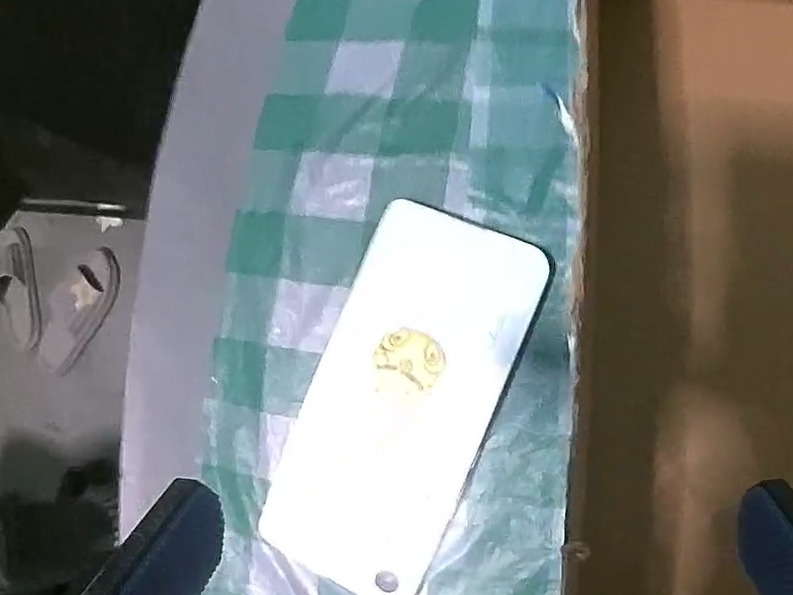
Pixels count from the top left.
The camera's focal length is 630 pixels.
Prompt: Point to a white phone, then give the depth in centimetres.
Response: (410,411), 25.1 centimetres

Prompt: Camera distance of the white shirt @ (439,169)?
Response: I don't see a white shirt.

